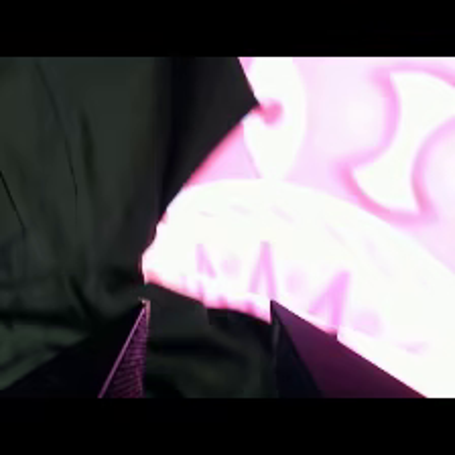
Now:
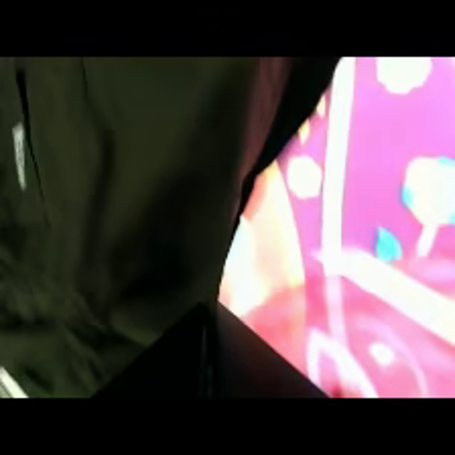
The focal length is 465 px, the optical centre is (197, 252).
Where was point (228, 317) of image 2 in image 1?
on the gripper
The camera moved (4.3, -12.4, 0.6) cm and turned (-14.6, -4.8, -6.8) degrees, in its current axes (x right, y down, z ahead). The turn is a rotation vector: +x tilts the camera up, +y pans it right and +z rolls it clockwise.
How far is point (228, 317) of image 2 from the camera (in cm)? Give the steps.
Same point in image 1: it moves with the camera, so can't triangulate
Depth ~ 17.5 cm
